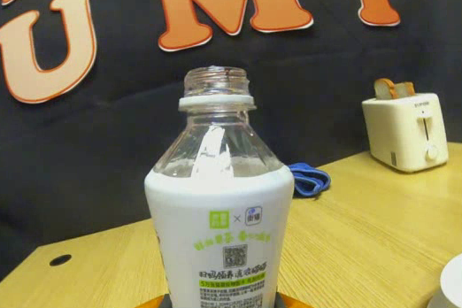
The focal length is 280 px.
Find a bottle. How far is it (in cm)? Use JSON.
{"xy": [220, 243], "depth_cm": 9.0}
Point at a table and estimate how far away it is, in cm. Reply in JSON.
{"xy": [388, 234], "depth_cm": 28.4}
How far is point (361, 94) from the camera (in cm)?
59.0
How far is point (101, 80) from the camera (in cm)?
51.8
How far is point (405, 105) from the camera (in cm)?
42.3
